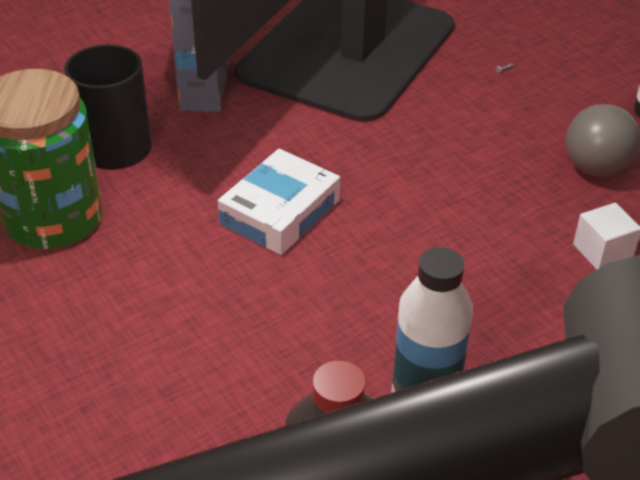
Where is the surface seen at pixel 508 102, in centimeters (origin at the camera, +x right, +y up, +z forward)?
(19.0, 13.9, 107.2)

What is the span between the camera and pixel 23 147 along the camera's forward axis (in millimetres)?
828

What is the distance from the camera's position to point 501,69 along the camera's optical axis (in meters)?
1.108

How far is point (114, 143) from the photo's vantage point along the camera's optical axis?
0.968m

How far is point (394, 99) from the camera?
1.064 m

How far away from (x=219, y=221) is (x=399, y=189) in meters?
0.168

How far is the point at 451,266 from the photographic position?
0.702 m

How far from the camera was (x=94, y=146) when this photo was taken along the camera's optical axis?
0.972m

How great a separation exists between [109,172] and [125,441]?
0.307 m

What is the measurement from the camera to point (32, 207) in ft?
2.853

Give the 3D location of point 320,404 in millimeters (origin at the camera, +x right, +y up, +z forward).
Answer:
(0, -95, 613)

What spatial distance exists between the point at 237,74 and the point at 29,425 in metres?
0.455

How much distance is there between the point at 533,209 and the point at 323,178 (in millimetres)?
191

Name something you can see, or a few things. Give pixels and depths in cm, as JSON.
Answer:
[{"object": "ball", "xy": [603, 140], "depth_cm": 94.2}, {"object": "mug", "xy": [113, 103], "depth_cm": 93.9}]

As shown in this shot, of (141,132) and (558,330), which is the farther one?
(141,132)

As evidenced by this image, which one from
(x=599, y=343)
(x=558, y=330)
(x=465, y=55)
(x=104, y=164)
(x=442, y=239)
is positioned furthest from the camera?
(x=465, y=55)

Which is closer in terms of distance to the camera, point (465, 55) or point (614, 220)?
point (614, 220)

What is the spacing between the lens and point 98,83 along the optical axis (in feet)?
3.271
